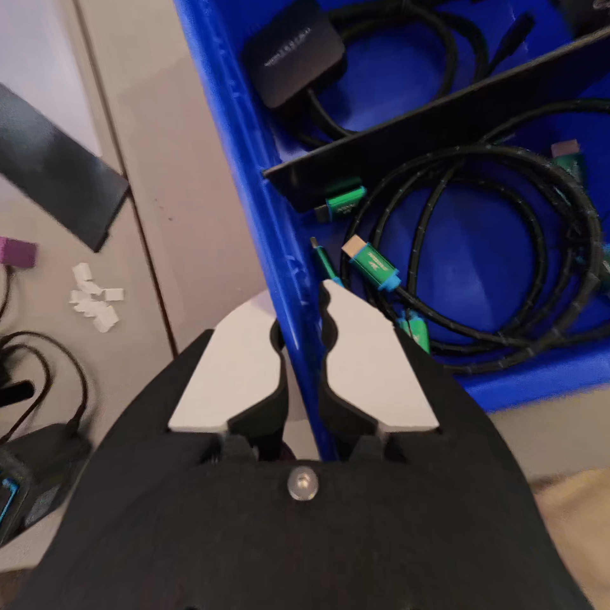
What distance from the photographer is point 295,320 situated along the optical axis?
4.15 inches

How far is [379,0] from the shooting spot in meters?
0.170

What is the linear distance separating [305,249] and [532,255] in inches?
5.99

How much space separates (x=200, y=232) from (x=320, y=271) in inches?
4.34

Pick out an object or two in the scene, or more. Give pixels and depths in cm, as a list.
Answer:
- dark flat switch (294, 56): 16.9 cm
- pale table (185, 165): 21.4 cm
- purple block (18, 252): 23.7 cm
- dark flat slab (56, 185): 24.4 cm
- black divider (429, 132): 13.3 cm
- blue bin (260, 185): 12.0 cm

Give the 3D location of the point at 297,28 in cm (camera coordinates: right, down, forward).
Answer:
(-0.5, -18.2, 16.8)

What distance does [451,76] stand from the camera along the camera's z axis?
0.541 ft

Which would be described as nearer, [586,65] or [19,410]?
[586,65]

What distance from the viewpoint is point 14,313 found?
253 millimetres

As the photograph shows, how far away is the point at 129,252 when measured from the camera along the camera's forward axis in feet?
0.770

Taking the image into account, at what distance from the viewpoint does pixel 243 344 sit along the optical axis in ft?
0.284

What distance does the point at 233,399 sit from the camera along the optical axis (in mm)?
68

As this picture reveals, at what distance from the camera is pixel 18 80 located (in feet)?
0.818

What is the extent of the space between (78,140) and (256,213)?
26.5cm

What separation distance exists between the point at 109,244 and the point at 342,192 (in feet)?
0.718

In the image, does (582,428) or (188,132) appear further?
(188,132)

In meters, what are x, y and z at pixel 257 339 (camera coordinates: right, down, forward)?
(-0.016, 0.012, 0.089)

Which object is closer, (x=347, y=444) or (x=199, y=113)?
(x=347, y=444)
